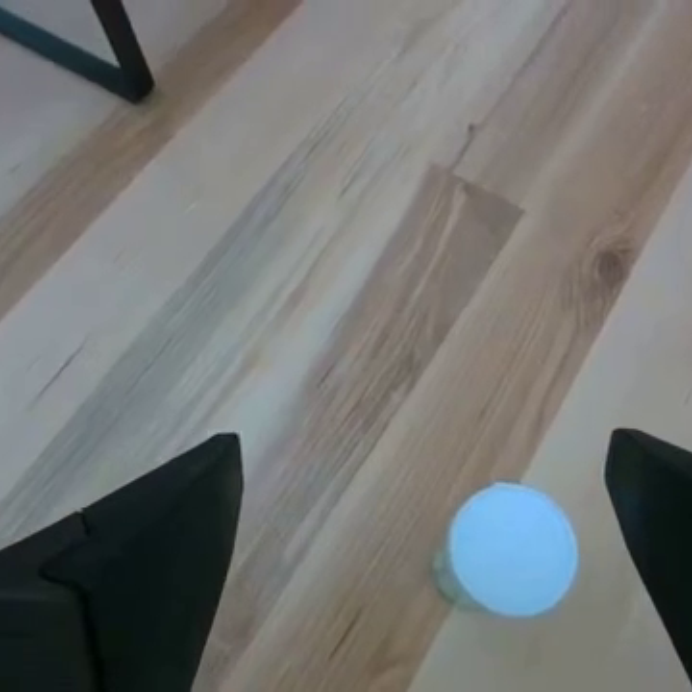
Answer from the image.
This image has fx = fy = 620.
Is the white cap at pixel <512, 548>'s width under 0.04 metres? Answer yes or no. Yes
